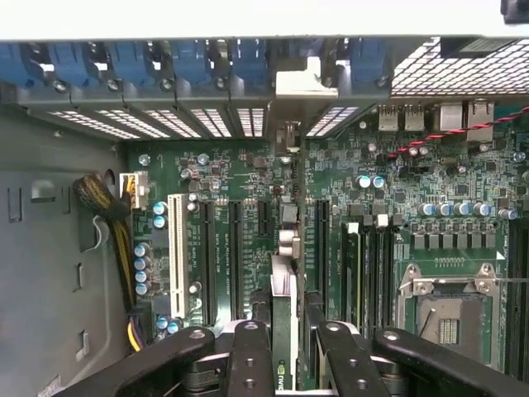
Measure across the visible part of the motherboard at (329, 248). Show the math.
True size ≈ 27.1 cm
Opposite edges: (135, 266), (514, 232)
Size in the image = √((514 - 135)² + (266 - 232)²) = 381 px
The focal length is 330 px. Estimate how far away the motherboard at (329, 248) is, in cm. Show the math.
Distance from the camera = focal length · true size / size in the image = 330 · 27.1 / 381 = 23.5 cm
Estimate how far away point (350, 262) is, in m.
0.219
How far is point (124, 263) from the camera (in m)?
0.220
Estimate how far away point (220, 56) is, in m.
0.118
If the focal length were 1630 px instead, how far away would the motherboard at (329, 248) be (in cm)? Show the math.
Distance from the camera = focal length · true size / size in the image = 1630 · 27.1 / 381 = 115.9 cm
